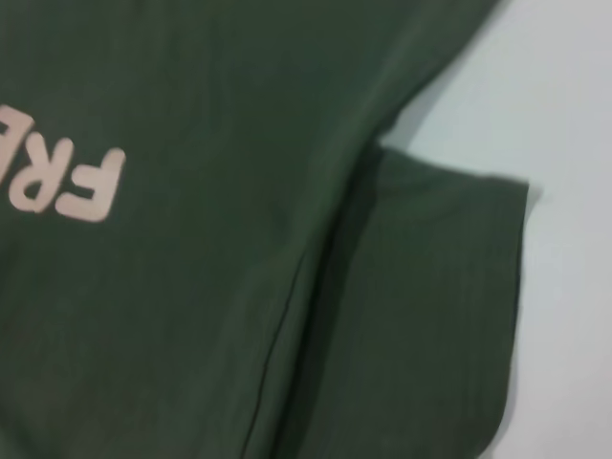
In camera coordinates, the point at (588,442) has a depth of 26.8 cm.
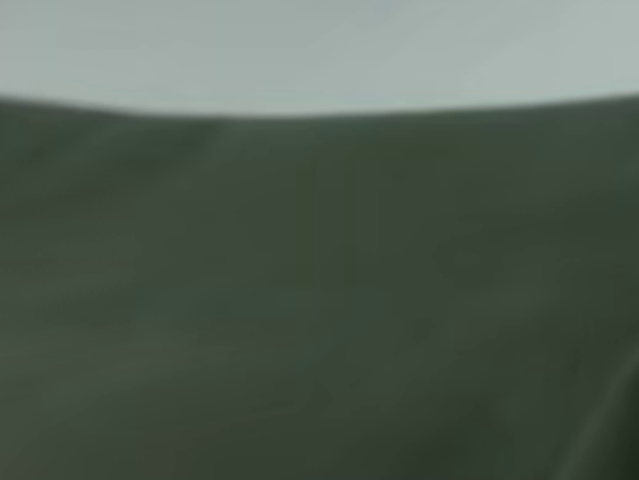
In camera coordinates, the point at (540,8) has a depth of 52.3 cm.
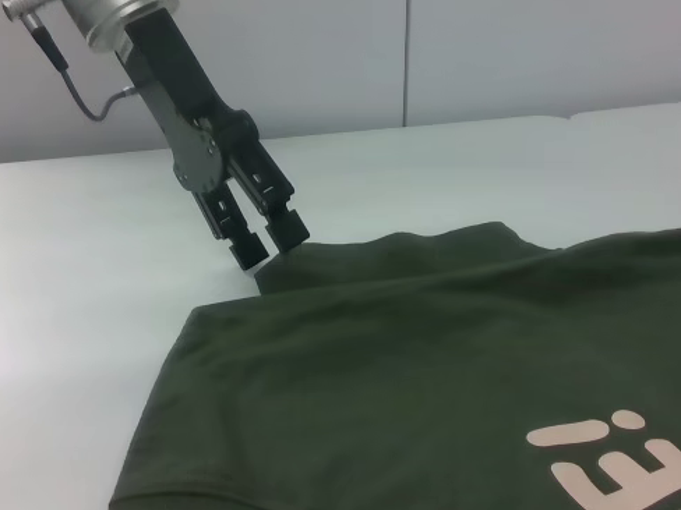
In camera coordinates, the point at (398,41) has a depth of 82.7 cm.
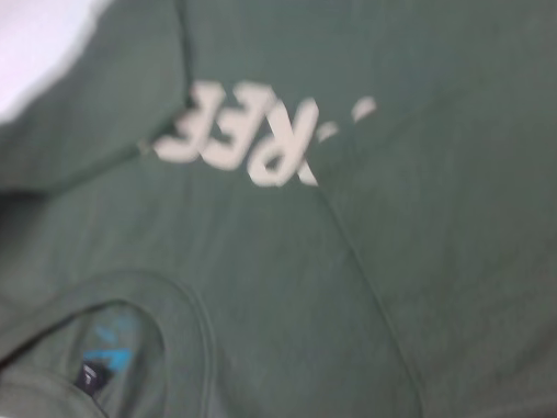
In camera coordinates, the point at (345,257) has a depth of 29.9 cm.
